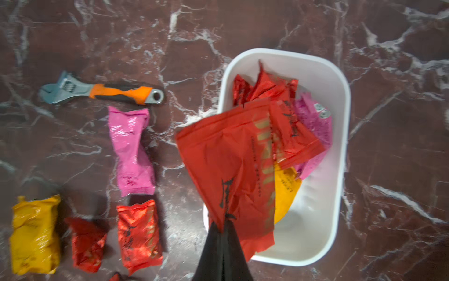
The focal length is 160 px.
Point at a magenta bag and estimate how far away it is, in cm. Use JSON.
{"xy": [127, 124], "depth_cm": 22.1}
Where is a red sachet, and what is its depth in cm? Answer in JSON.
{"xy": [88, 236], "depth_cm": 22.4}
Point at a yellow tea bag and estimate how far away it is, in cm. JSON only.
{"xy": [35, 239], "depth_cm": 22.5}
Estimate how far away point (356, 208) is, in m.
0.257
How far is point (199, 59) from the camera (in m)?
0.272
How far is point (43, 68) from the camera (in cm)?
27.4
